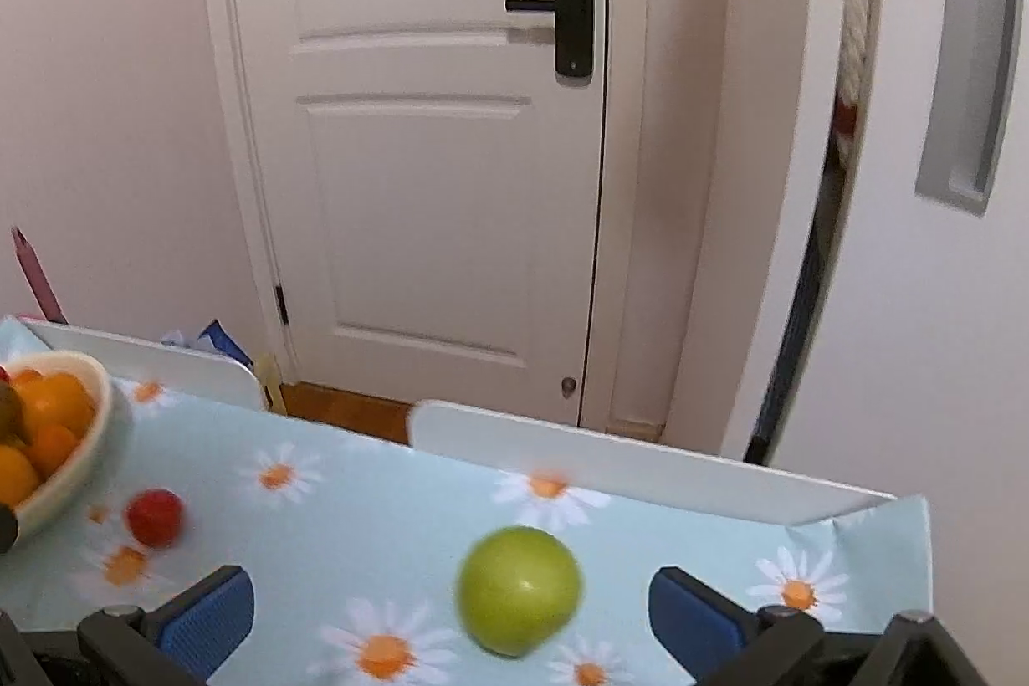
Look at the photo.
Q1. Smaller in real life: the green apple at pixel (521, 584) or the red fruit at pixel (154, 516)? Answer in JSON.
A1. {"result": "red fruit"}

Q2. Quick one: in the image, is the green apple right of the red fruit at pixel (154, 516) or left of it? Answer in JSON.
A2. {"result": "right"}

